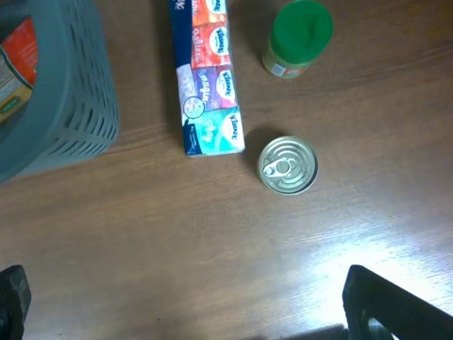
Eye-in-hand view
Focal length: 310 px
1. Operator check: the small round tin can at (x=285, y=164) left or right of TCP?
right
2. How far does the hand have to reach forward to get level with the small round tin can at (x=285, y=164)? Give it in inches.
roughly 11.5 in
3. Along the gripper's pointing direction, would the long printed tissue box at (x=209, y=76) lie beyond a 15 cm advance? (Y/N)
Y
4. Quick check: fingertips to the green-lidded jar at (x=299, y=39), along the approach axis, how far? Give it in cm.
roughly 30.6 cm
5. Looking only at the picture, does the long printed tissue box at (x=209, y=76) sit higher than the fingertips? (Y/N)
Y
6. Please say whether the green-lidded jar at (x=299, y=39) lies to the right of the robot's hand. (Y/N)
Y
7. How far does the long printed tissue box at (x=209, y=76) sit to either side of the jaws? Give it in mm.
right by 24 mm
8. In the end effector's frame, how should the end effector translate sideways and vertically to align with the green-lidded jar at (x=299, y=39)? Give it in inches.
right by 4.9 in, up by 2.4 in
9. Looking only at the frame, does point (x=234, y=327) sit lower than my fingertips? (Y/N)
Y
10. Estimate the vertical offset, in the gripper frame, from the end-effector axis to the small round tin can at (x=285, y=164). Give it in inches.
down by 3.5 in
